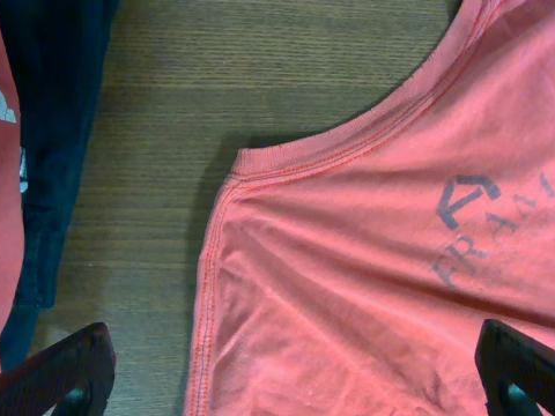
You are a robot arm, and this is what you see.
The T-shirt located at (x=465, y=209) must be brought in line with the gripper. Does it move left or right in the image? -> left
Which way in the image should the gripper move, vertically, to back off from the dark garment located at (x=54, y=29)? Reply with up or down. -> down
Relative to the dark garment located at (x=54, y=29), tell me if the T-shirt located at (x=465, y=209) is right or left in the image. -> right
As seen in the frame, should the T-shirt located at (x=465, y=209) be carried up or down to reach the dark garment located at (x=54, y=29)? -> up
